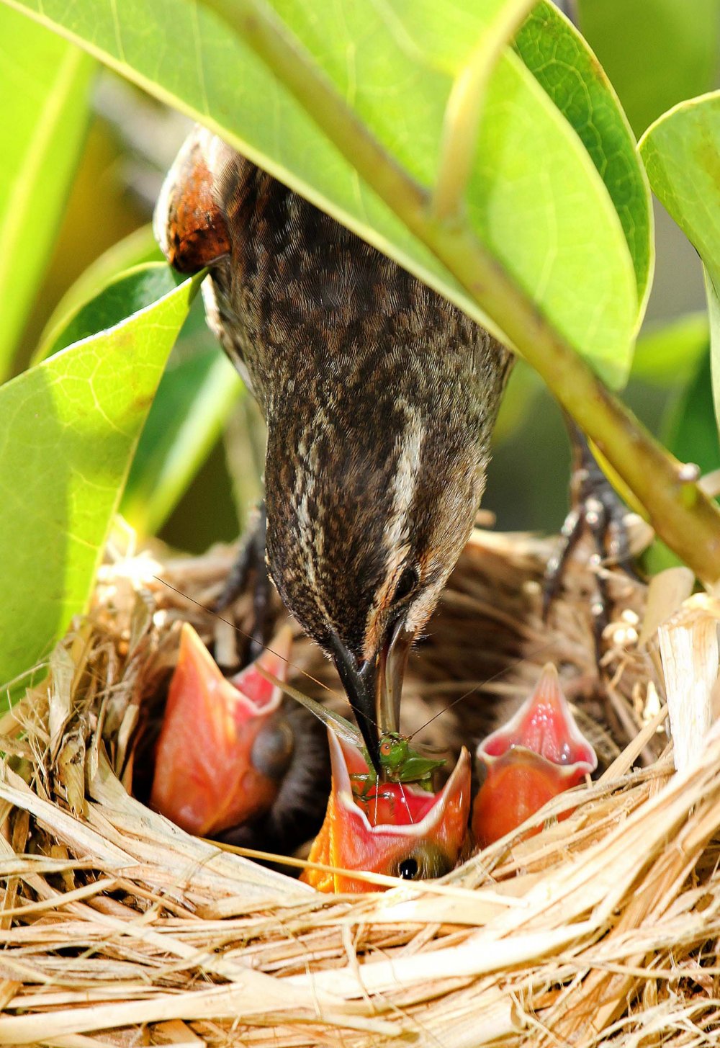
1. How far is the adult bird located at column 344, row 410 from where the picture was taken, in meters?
0.260 meters
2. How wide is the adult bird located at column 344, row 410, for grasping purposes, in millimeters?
44 millimeters
